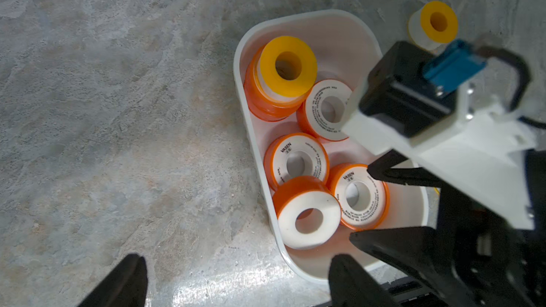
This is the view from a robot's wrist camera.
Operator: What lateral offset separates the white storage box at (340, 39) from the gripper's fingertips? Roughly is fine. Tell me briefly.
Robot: Looks like 0.13 m to the right.
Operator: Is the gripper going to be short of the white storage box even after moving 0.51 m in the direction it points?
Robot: no
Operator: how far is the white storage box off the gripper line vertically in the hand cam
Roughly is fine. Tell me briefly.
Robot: 0.03 m up in the wrist view.
